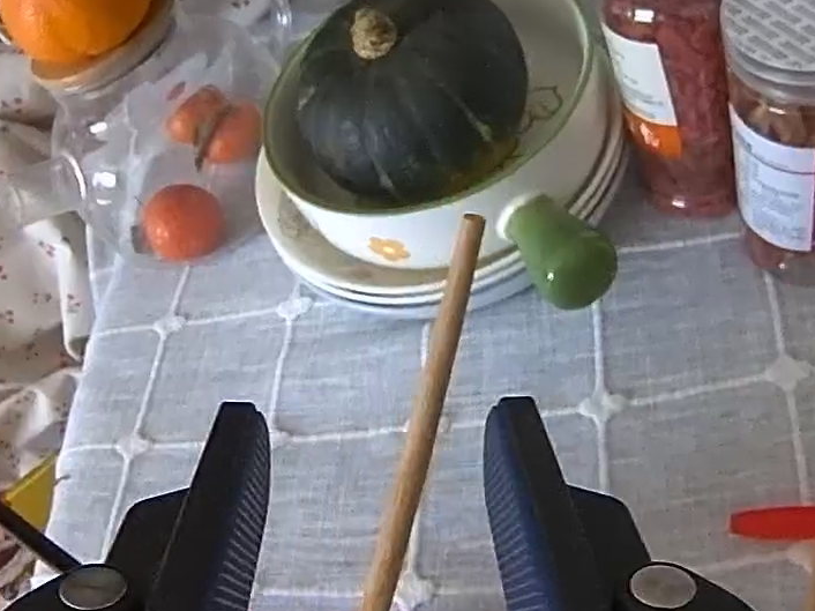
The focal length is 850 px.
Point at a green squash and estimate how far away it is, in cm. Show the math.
Location: (416, 75)
Edges: (310, 152), (515, 31)
Size in pixels = √((515 - 310)² + (152 - 31)²) = 238 px
Actual size ≈ 9.7 cm
Distance = focal length · actual size / size in pixels = 850 · 9.7 / 238 = 34.6 cm
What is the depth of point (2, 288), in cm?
58.1
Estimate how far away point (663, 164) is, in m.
0.335
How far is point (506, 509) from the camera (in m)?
0.100
